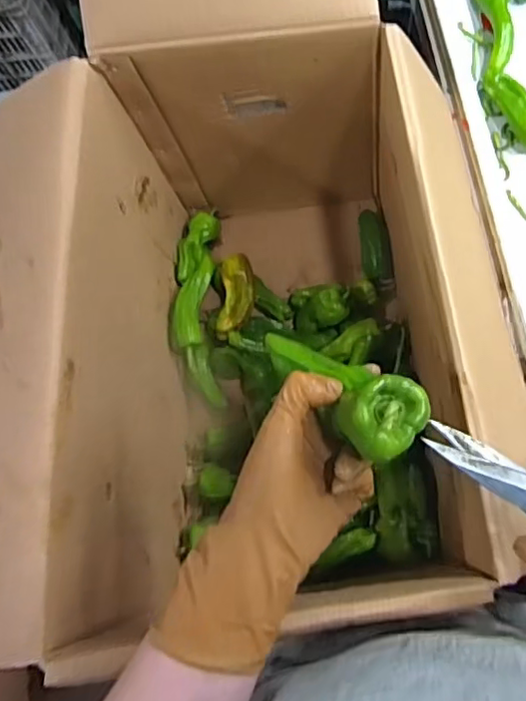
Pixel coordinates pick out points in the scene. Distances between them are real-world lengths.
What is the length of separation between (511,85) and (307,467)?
493mm

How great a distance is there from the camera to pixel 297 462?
1.194ft

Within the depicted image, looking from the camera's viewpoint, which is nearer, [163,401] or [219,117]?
[219,117]

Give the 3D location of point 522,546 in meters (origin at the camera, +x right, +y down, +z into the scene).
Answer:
(0.159, 0.115, 0.366)

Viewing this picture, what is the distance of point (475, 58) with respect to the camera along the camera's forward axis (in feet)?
2.110

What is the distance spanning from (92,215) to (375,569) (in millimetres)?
447

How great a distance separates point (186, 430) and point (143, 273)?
20.5cm

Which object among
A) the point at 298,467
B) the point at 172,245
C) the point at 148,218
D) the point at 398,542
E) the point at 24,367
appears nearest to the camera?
the point at 298,467

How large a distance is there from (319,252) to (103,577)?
457 mm

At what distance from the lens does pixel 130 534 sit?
593mm

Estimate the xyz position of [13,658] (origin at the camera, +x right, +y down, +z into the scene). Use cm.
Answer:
(-14.5, 18.0, 44.1)

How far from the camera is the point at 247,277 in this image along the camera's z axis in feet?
2.500

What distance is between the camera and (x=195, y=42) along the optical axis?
1.853 feet

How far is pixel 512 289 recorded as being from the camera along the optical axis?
0.550 metres

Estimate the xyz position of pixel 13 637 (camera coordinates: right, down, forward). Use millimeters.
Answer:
(-147, 169, 444)

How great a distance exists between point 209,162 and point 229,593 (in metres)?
0.544

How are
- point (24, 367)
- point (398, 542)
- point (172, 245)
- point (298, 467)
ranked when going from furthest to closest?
point (172, 245) → point (398, 542) → point (24, 367) → point (298, 467)

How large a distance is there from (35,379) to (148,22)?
339 millimetres

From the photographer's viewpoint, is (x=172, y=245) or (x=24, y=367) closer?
(x=24, y=367)

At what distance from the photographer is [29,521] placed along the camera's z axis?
1.515 feet

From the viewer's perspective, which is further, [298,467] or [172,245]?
[172,245]

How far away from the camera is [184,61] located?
22.87 inches

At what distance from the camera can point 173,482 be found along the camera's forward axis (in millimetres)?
746
